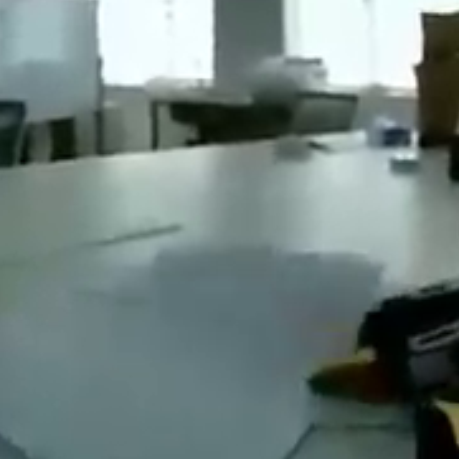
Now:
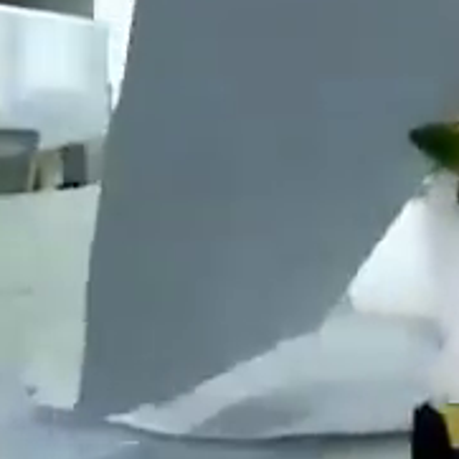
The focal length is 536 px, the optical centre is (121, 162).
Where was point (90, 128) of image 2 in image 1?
[78, 100]
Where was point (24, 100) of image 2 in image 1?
[12, 73]
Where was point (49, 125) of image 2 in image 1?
[37, 97]
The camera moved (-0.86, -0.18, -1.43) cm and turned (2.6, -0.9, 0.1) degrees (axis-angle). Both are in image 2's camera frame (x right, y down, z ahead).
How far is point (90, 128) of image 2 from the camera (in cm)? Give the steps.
Match in image 1: (78, 100)
Lens distortion: small
Corrected for the turn = (78, 100) rotated by (-2.6, 0.9, -0.1) degrees = (87, 125)
Parallax in x = 87 - 90 = -3 px, too small to triangulate
Depth by eye ~ 267.7 cm
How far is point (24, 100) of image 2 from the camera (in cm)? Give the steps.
Match in image 1: (12, 73)
Lens distortion: small
Corrected for the turn = (12, 73) rotated by (-2.6, 0.9, -0.1) degrees = (21, 98)
Parallax in x = 21 - 24 = -3 px, too small to triangulate
Depth by eye ~ 222.7 cm
